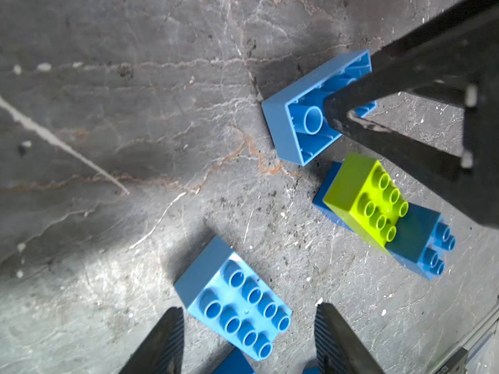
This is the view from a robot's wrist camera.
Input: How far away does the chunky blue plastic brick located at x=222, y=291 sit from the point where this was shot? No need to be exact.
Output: 13 centimeters.
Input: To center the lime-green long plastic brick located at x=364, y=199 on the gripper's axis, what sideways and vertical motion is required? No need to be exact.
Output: The offset is 6 centimeters to the right and 1 centimeter up.
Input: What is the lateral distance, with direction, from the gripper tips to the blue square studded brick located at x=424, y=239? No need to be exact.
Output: 10 centimeters to the right or so.
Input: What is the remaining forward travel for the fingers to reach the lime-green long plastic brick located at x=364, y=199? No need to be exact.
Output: Looks like 6 centimeters.
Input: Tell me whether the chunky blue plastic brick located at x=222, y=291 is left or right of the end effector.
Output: left
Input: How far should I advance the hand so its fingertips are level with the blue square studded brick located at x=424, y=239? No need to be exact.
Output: I'd say 6 centimeters.
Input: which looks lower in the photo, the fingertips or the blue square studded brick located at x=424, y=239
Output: In the photo, the fingertips appear lower than the blue square studded brick located at x=424, y=239.
